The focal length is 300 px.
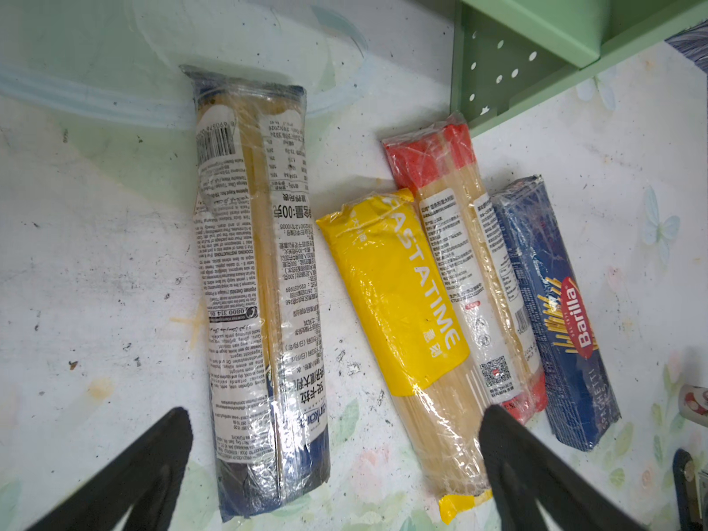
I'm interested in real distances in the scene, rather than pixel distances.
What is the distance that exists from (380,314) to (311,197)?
10.2cm

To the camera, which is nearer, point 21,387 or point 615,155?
point 21,387

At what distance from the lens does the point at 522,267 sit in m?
0.29

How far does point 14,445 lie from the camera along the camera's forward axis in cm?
15.9

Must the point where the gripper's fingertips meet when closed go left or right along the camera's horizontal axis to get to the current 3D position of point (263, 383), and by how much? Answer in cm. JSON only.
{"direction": "left", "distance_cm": 5.1}

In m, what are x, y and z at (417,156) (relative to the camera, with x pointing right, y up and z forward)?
(0.052, 0.085, 0.247)

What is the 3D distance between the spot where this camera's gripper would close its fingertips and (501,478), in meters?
0.05

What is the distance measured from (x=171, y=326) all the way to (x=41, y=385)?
2.80 inches

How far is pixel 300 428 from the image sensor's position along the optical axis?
0.651 ft

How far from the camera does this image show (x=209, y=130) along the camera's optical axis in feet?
0.59

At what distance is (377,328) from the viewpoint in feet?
0.77

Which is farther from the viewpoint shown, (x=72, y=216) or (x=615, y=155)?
(x=615, y=155)

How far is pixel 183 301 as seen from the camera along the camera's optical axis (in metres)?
0.20

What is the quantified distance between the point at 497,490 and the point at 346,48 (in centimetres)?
28.9

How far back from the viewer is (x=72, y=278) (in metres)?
0.17

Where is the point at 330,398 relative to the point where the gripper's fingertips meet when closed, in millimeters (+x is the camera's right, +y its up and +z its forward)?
(-13, -51, 146)

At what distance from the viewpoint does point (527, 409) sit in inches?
11.55

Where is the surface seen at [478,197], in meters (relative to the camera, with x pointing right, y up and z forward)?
(0.109, 0.057, 0.267)

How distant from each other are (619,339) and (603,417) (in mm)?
144

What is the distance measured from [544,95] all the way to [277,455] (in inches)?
11.56

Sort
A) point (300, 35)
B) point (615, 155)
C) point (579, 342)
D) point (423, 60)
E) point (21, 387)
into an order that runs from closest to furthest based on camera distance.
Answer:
1. point (21, 387)
2. point (300, 35)
3. point (423, 60)
4. point (579, 342)
5. point (615, 155)

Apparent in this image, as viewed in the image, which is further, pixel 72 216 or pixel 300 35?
pixel 300 35

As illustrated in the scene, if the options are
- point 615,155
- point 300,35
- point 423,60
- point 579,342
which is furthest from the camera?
point 615,155

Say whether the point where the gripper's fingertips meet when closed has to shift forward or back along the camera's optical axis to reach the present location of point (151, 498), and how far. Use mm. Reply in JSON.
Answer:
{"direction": "back", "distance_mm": 17}

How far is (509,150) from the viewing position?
1.105 feet

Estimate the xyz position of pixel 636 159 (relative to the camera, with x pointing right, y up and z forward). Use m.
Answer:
(0.408, 0.145, 0.451)

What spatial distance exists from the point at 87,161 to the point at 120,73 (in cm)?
5.8
